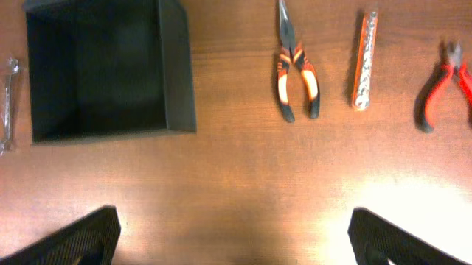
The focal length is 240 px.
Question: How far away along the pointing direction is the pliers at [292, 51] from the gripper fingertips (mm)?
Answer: It's 272 mm.

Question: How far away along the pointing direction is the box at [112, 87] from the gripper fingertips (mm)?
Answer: It's 303 mm.

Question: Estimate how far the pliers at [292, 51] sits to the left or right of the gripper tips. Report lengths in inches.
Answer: Probably 3.1 in to the right.

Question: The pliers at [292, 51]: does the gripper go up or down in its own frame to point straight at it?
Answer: It's up.

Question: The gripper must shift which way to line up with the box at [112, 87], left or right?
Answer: left

